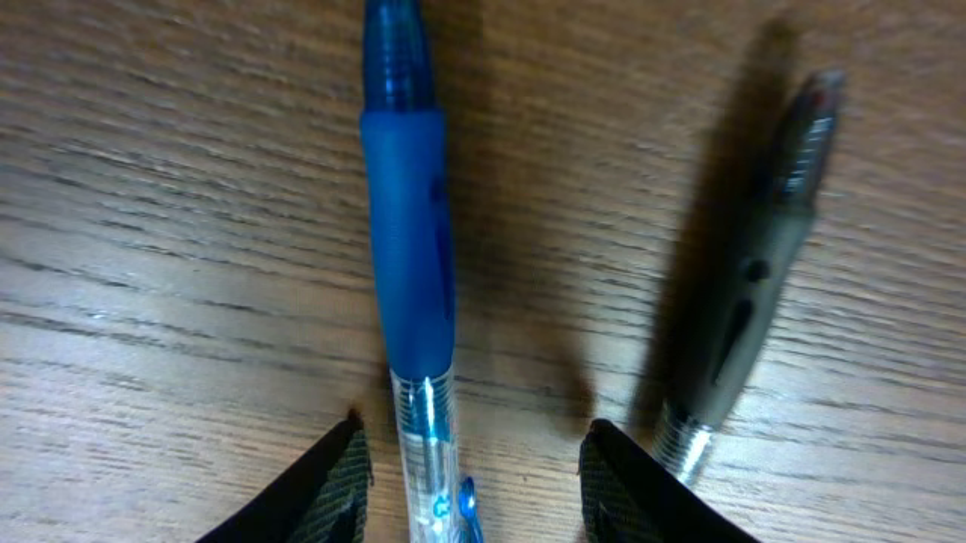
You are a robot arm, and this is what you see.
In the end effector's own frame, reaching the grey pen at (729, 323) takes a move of 1.5 inches to the right, 1.3 inches up and 0.3 inches back.
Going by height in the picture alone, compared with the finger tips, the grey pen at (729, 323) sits higher.
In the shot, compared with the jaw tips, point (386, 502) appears lower.
